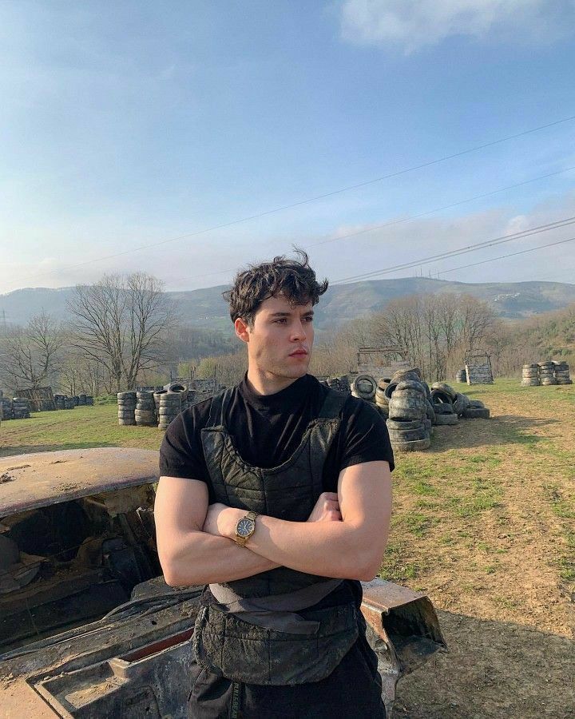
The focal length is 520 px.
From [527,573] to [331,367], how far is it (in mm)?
44292

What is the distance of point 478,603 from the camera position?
473 centimetres

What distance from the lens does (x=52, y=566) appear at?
4379 millimetres

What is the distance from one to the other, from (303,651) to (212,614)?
1.12 feet

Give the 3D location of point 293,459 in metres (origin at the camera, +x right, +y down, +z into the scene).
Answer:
(0.02, 0.33, 1.74)

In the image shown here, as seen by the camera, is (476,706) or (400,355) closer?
(476,706)

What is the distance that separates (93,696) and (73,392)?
4938 centimetres

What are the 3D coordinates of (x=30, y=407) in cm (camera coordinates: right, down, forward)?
(-1711, 317, 3481)

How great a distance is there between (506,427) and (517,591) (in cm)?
973

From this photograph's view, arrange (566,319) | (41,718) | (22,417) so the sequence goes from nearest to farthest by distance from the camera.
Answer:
(41,718), (22,417), (566,319)

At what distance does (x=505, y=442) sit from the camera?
39.0ft

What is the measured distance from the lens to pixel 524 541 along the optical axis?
20.2 feet

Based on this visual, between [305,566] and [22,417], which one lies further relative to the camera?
[22,417]

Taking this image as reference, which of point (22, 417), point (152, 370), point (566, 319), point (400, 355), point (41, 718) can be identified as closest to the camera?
point (41, 718)

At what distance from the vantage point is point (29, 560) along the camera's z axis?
170 inches

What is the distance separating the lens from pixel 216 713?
66.8 inches

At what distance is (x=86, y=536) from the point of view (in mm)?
4637

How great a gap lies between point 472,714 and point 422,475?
636cm

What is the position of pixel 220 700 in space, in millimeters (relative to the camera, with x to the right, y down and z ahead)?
(-218, 1113, 1707)

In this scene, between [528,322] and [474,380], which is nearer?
[474,380]

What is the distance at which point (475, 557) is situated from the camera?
577 centimetres

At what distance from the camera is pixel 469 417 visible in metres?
15.4

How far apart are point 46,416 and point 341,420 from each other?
28.9 m
